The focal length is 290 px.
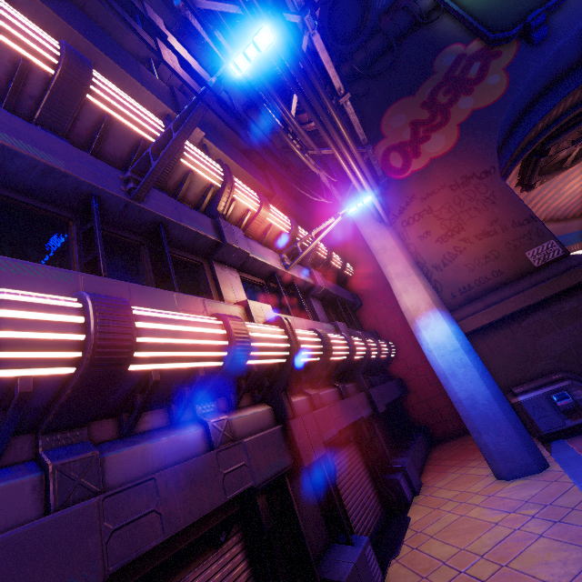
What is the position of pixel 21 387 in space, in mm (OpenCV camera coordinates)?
(-2088, 750, 2254)

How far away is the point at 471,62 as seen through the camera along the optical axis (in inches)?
505

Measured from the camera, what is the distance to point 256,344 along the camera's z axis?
4691 mm

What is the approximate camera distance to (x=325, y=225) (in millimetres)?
8727

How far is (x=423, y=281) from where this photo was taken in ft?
31.9

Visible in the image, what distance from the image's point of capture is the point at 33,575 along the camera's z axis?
201 cm

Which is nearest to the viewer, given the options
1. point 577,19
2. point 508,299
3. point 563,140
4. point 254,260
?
point 254,260

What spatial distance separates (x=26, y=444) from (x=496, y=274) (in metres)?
13.3

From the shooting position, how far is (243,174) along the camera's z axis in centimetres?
1112

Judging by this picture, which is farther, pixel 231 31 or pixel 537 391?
pixel 537 391

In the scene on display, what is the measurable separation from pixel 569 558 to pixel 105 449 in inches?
243

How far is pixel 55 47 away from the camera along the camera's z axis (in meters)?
4.41

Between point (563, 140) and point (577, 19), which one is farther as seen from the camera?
point (563, 140)

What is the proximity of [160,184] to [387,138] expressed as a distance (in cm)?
1202

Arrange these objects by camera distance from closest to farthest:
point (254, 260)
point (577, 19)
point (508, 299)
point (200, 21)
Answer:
point (200, 21) → point (254, 260) → point (508, 299) → point (577, 19)

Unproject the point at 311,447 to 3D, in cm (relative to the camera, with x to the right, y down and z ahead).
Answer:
(36, 278, 516)

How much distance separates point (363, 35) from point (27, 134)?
14.9 m

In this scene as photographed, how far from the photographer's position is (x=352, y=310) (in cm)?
1520

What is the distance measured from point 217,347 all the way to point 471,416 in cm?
697

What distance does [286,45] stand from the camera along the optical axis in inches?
221

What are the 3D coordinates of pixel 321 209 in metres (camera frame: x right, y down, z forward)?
(1.86, -4.97, 17.78)

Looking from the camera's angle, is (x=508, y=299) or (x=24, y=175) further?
(x=508, y=299)

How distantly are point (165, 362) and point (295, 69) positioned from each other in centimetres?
605
